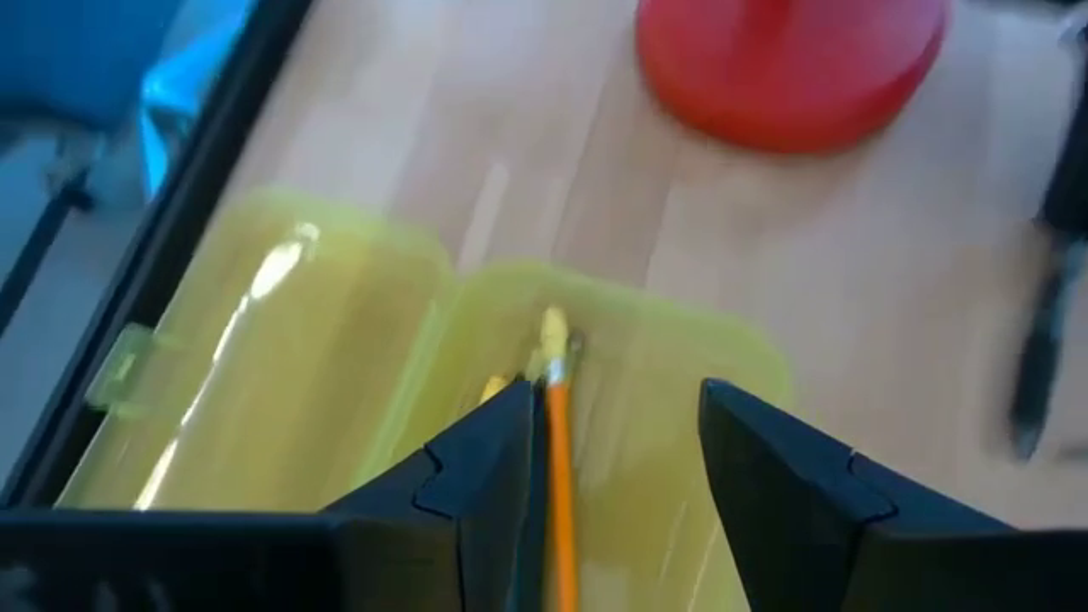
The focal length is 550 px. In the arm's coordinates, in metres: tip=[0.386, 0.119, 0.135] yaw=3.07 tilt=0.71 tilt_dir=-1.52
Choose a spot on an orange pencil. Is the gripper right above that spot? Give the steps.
Orange pencil: pixel (556, 459)
Where the gripper would land: (606, 464)
Error right in the picture: about -0.021 m
Error up in the picture: about 0.001 m
Picture right, in the arm's axes = (cos(yaw), sin(yaw)) = (cos(3.07), sin(3.07)) = (-0.997, 0.072)
Picture up, in the arm's axes = (-sin(yaw), cos(yaw)) = (-0.072, -0.997)
Move = error right * picture right + error up * picture up = -0.021 * (-0.997, 0.072) + 0.001 * (-0.072, -0.997) = (0.021, -0.003) m
New position = tip + move = (0.386, 0.119) + (0.021, -0.003) = (0.407, 0.116) m
Distance to move = sqrt(0.021^2 + (-0.003)^2) = 0.021 m
Lined up (within 0.02 m)? 0.021 >= 0.02, so no
